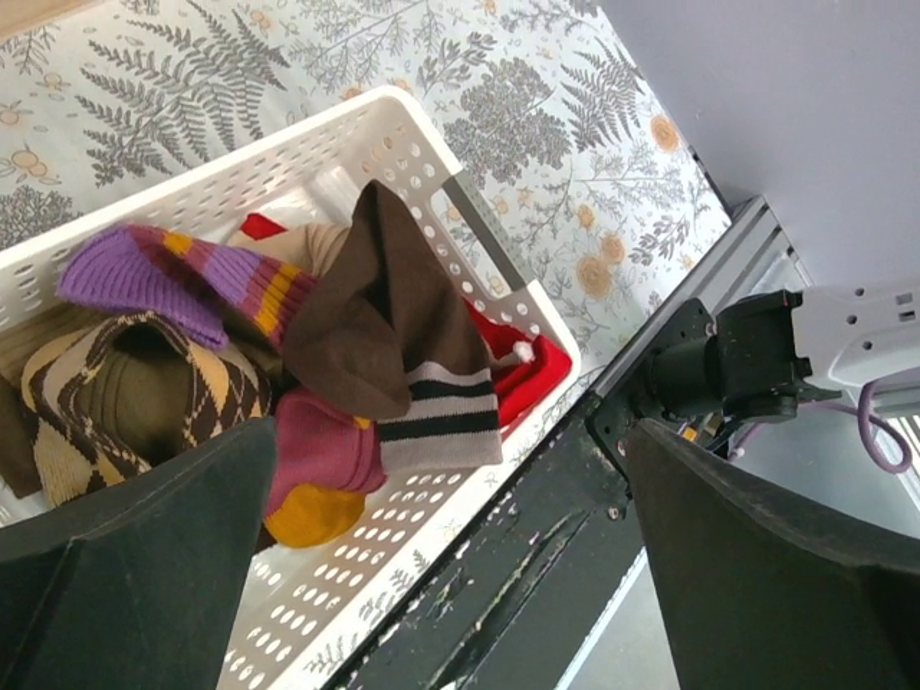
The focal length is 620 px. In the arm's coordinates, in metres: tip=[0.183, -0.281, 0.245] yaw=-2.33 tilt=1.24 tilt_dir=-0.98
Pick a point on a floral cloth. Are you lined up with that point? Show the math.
Floral cloth: at (58, 121)
Going straight down, the gripper lands at: (232, 492)
Offset right in the image ≈ -0.116 m
Offset up in the image ≈ 0.193 m
Image right, in the arm's axes = (cos(yaw), sin(yaw)) = (cos(-2.33), sin(-2.33)) = (-0.688, -0.725)
Image up, in the arm's axes = (-sin(yaw), cos(yaw)) = (0.725, -0.688)
Move = offset right × image right + offset up × image up = -0.116 × (-0.688, -0.725) + 0.193 × (0.725, -0.688) = (0.220, -0.049) m
Goal = tip + move = (0.183, -0.281) + (0.220, -0.049) = (0.403, -0.330) m
Distance to move = √(0.220² + (-0.049)²) = 0.225 m
Lined up (within 0.02 m)? 0.225 ≥ 0.02, so no
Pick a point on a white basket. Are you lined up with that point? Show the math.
White basket: at (321, 592)
Going straight down, the gripper lands at: (232, 492)
Offset right in the image ≈ 0.039 m
Offset up in the image ≈ -0.051 m
Image right, in the arm's axes = (cos(yaw), sin(yaw)) = (cos(-2.33), sin(-2.33)) = (-0.688, -0.725)
Image up, in the arm's axes = (-sin(yaw), cos(yaw)) = (0.725, -0.688)
Move = offset right × image right + offset up × image up = 0.039 × (-0.688, -0.725) + (-0.051) × (0.725, -0.688) = (-0.064, 0.007) m
Goal = tip + move = (0.183, -0.281) + (-0.064, 0.007) = (0.119, -0.274) m
Distance to move = √((-0.064)² + 0.007²) = 0.064 m
Lined up (within 0.02 m)? 0.064 ≥ 0.02, so no
